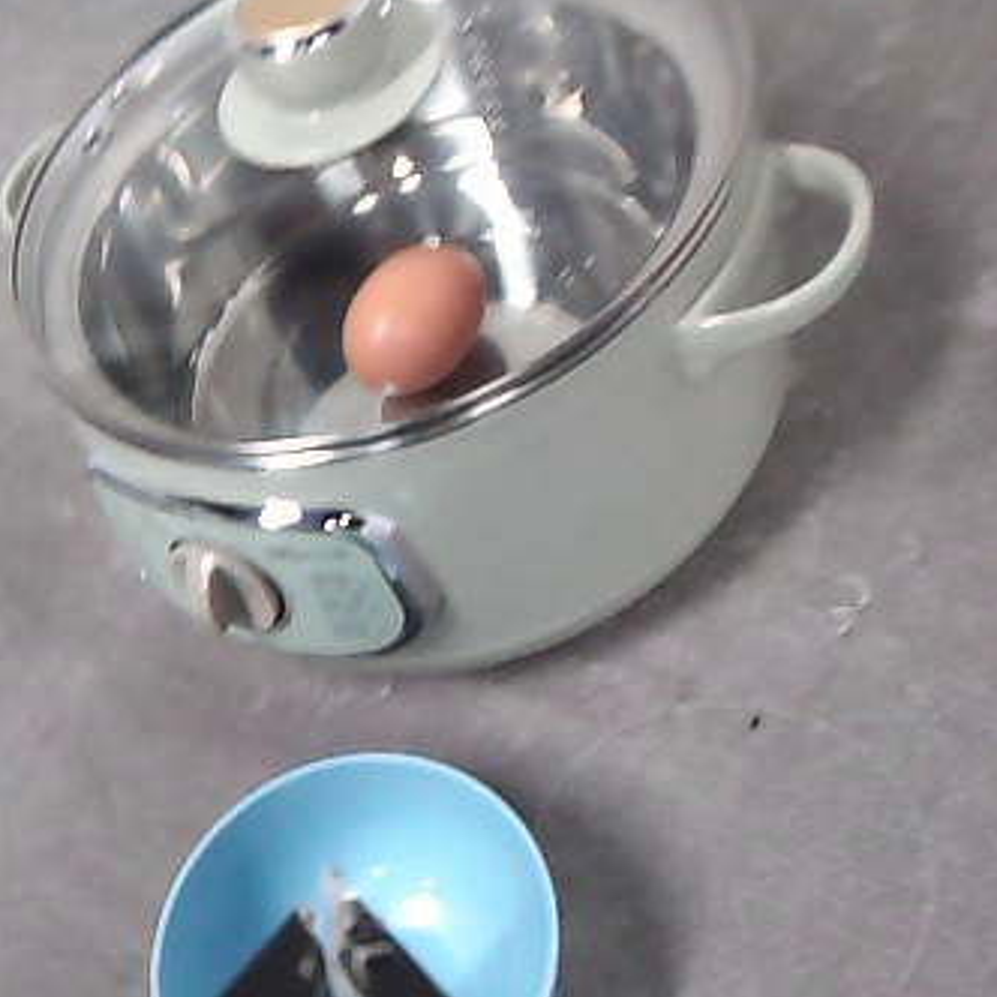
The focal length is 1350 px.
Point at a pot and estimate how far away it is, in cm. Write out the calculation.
Location: (551, 490)
Edges: (115, 521), (751, 52)
Span in the image = sqrt((751 - 115)**2 + (521 - 52)**2) = 790 px
Real span ~ 23.4 cm
Distance from the camera = focal length * real span / span in the image = 1350 * 23.4 / 790 = 40.0 cm
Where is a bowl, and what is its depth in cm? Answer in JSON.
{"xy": [388, 866], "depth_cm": 43.2}
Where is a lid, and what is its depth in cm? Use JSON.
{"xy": [608, 142], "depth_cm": 47.8}
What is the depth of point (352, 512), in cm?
38.2
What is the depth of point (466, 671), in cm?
48.0
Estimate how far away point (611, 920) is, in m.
0.42
